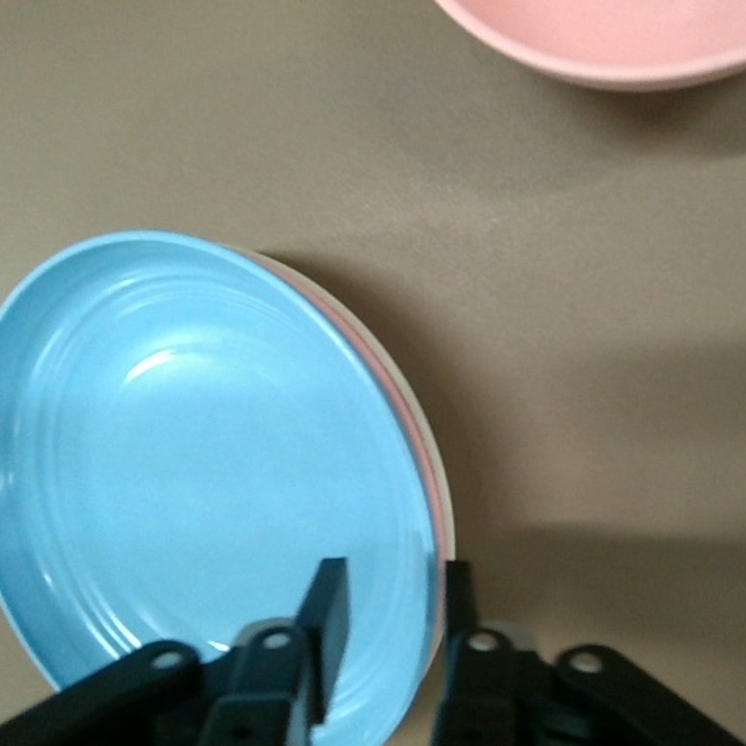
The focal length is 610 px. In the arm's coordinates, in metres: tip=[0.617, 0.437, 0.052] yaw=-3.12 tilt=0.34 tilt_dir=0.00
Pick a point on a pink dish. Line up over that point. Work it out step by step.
Pink dish: at (629, 46)
Spot straight below the gripper: (455, 531)
Gap right in the picture ≈ 0.056 m
Gap up in the picture ≈ 0.148 m
Picture right, in the arm's axes = (cos(yaw), sin(yaw)) = (cos(-3.12), sin(-3.12)) = (-1.000, -0.022)
Picture up, in the arm's axes = (-sin(yaw), cos(yaw)) = (0.022, -1.000)
Move = gap right * picture right + gap up * picture up = 0.056 * (-1.000, -0.022) + 0.148 * (0.022, -1.000) = (-0.053, -0.149) m
Target = tip + move = (0.617, 0.437) + (-0.053, -0.149) = (0.564, 0.288) m
Distance to move = sqrt((-0.053)^2 + (-0.149)^2) = 0.158 m
Lined up before the move (within 0.02 m)? 0.158 >= 0.02, so no
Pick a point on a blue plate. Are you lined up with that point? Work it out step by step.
Blue plate: at (180, 438)
Spot straight below the gripper: (455, 531)
Gap right in the picture ≈ -0.108 m
Gap up in the picture ≈ 0.029 m
Picture right, in the arm's axes = (cos(yaw), sin(yaw)) = (cos(-3.12), sin(-3.12)) = (-1.000, -0.022)
Picture up, in the arm's axes = (-sin(yaw), cos(yaw)) = (0.022, -1.000)
Move = gap right * picture right + gap up * picture up = -0.108 * (-1.000, -0.022) + 0.029 * (0.022, -1.000) = (0.109, -0.027) m
Target = tip + move = (0.617, 0.437) + (0.109, -0.027) = (0.726, 0.410) m
Distance to move = sqrt(0.109^2 + (-0.027)^2) = 0.112 m
Lined up (within 0.02 m)? 0.112 >= 0.02, so no
